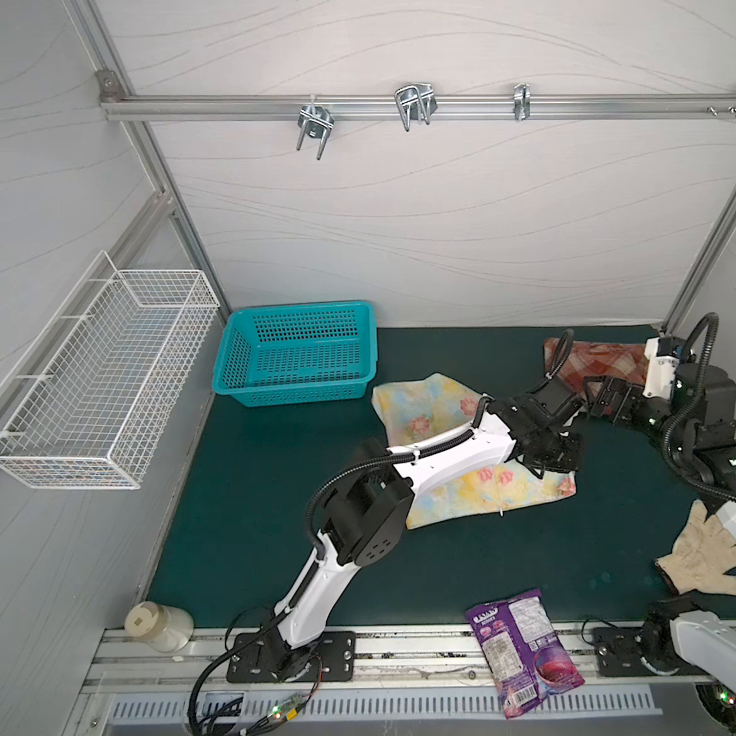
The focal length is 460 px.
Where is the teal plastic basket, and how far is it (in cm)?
(322, 354), 118.1 cm
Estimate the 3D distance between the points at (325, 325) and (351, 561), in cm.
75.2
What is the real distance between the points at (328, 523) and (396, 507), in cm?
11.7
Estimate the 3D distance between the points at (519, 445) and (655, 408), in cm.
19.5
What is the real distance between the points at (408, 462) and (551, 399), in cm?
26.8
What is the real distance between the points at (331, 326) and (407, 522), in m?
0.548
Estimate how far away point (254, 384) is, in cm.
111.8
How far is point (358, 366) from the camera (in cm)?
116.5
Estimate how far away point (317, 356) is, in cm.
118.1
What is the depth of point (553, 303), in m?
1.229
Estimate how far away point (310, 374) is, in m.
1.140
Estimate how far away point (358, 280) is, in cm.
115.8
